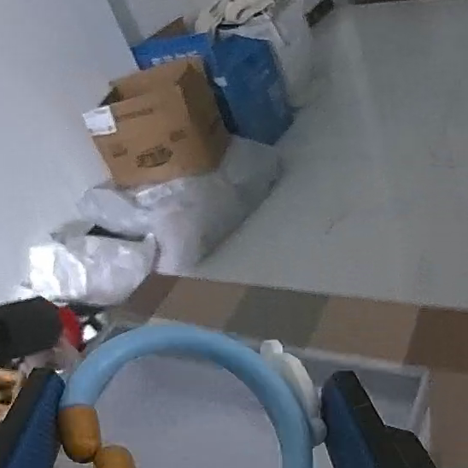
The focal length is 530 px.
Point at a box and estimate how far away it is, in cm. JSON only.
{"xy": [155, 128], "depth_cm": 112.4}
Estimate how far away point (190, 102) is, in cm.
109.2
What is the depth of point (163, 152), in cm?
115.4
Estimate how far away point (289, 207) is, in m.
1.171
